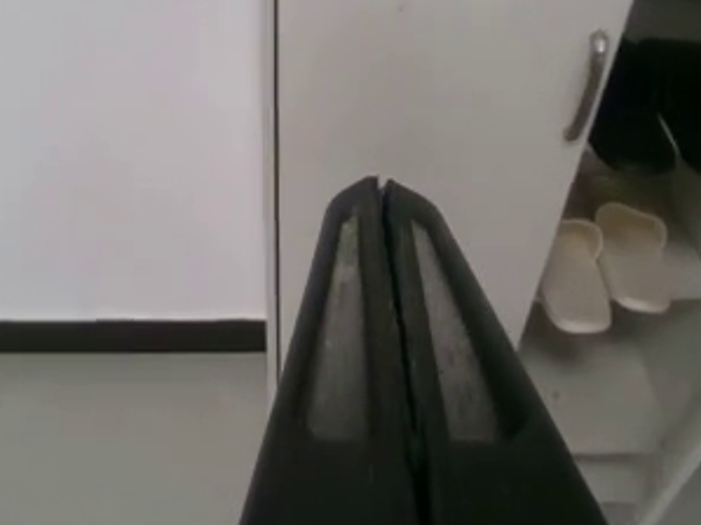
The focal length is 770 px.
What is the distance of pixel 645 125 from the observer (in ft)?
2.50

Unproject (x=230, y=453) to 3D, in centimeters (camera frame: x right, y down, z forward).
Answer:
(-18.2, 28.9, 116.5)

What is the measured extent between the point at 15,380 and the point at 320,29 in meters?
0.92

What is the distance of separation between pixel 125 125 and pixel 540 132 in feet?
1.79

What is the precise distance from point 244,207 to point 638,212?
51.5 cm

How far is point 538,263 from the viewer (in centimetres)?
75.5

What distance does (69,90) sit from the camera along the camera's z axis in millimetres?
913

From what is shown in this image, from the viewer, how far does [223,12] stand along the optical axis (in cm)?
85.9

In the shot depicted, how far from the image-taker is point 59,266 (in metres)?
1.13

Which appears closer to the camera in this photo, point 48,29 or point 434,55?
point 434,55

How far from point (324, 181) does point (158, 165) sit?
1.428 feet

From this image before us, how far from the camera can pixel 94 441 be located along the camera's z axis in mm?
1157

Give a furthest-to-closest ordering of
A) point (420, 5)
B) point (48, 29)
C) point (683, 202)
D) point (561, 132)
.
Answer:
point (683, 202) → point (48, 29) → point (561, 132) → point (420, 5)

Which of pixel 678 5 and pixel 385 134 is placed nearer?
pixel 385 134

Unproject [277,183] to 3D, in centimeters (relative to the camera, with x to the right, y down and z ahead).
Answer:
(-6.0, -6.4, 62.7)

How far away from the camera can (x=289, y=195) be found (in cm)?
65.0

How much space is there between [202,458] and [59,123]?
0.54 meters

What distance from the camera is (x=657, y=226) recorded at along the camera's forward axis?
97.7cm

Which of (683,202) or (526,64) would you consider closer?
(526,64)

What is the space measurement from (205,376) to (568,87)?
2.705 feet

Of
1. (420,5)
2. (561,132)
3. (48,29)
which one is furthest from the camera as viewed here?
(48,29)

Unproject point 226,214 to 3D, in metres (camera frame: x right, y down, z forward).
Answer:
(-0.176, -0.068, 1.079)

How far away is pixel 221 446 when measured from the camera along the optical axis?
1172 mm
